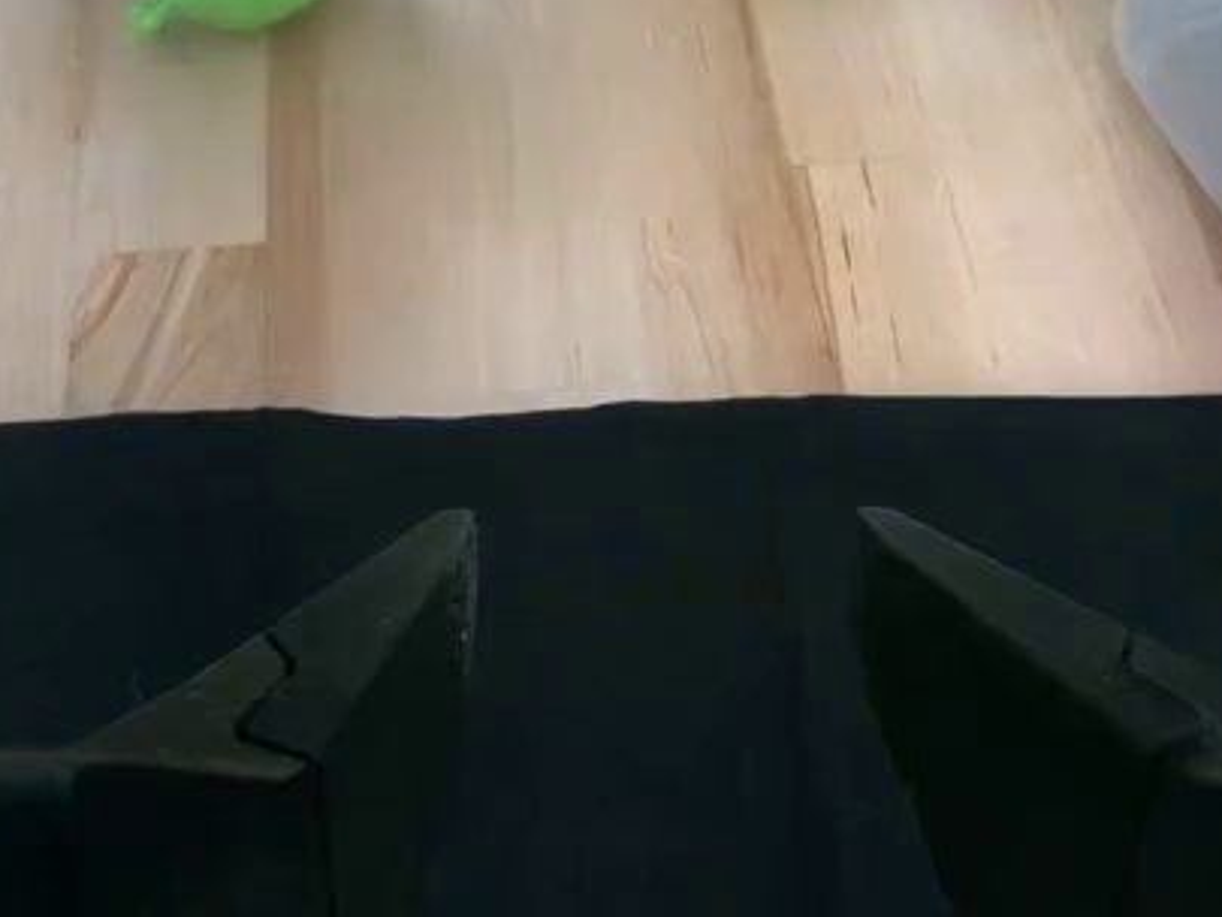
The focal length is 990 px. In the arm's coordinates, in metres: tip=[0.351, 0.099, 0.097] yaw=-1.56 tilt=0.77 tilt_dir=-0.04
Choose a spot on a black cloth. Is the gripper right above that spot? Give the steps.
Black cloth: at (529, 583)
Going straight down, the gripper lands at: (614, 665)
Gap right in the image ≈ -0.019 m
Gap up in the image ≈ 0.016 m
Image right, in the arm's axes = (cos(yaw), sin(yaw)) = (cos(-1.56), sin(-1.56)) = (0.011, -1.000)
Image up, in the arm's axes = (-sin(yaw), cos(yaw)) = (1.000, 0.011)
Move = gap right * image right + gap up * image up = -0.019 * (0.011, -1.000) + 0.016 * (1.000, 0.011) = (0.016, 0.019) m
New position = tip + move = (0.351, 0.099) + (0.016, 0.019) = (0.367, 0.118) m
Distance to move = sqrt(0.016^2 + 0.019^2) = 0.025 m
Lined up (within 0.02 m)? 0.025 >= 0.02, so no
